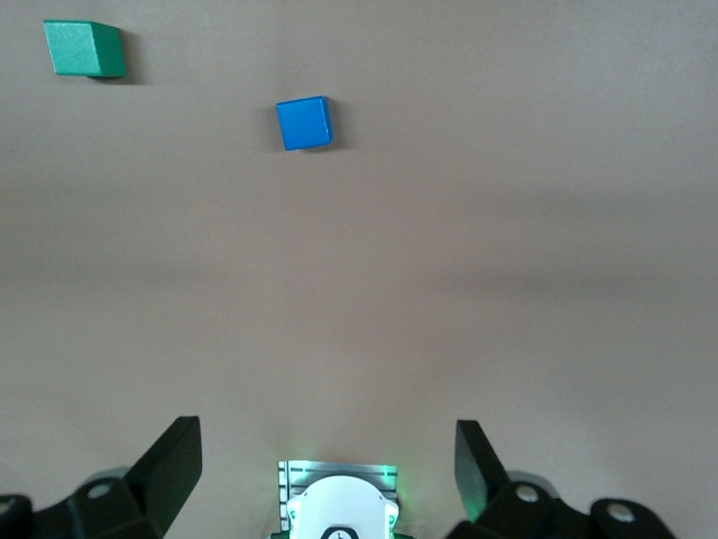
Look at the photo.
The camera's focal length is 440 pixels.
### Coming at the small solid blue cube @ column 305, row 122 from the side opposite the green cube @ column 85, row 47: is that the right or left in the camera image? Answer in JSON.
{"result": "right"}

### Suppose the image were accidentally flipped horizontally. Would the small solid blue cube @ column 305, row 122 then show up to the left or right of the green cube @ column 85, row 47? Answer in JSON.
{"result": "left"}

